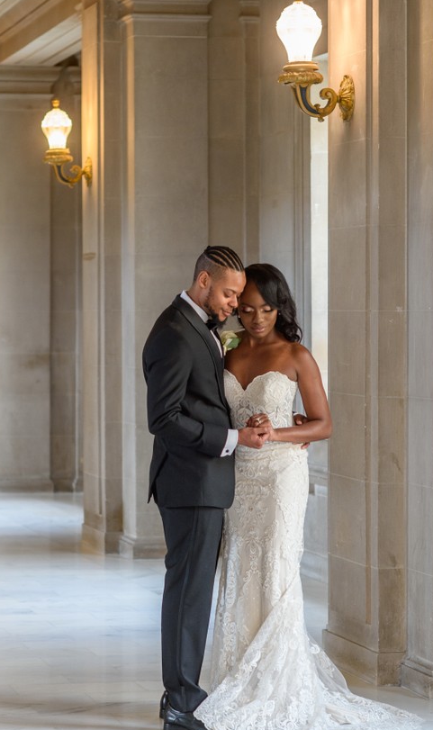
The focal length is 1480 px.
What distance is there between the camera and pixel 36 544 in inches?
470

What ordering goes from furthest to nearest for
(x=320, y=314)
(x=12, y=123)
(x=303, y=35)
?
1. (x=12, y=123)
2. (x=320, y=314)
3. (x=303, y=35)

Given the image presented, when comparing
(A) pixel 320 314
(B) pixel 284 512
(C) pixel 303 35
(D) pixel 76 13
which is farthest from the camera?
(D) pixel 76 13

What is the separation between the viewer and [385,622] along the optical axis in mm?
7003

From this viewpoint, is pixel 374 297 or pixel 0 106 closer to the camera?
pixel 374 297

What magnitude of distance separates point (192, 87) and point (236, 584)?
592 centimetres

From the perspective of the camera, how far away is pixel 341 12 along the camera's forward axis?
7.32m

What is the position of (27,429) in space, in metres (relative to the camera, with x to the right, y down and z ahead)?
(-2.01, 0.69, 15.70)

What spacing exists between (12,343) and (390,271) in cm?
923

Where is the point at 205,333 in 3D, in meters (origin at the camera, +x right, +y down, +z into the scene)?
(-0.04, -0.13, 5.98)

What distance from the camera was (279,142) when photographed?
36.2 ft

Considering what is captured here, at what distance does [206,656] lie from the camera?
759 cm

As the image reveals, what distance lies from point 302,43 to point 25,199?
27.5ft

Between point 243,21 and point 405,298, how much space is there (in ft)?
16.1

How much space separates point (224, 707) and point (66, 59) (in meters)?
10.4

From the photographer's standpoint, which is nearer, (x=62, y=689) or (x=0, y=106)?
(x=62, y=689)

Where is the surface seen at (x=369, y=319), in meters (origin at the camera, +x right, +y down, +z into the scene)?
(0.73, -0.22, 7.03)

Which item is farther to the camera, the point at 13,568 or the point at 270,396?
the point at 13,568

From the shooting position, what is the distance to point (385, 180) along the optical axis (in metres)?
6.97

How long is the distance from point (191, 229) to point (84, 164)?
1301mm

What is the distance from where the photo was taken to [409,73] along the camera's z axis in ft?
22.7

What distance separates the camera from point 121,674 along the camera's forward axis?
7255 mm

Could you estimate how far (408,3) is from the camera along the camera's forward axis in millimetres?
6938
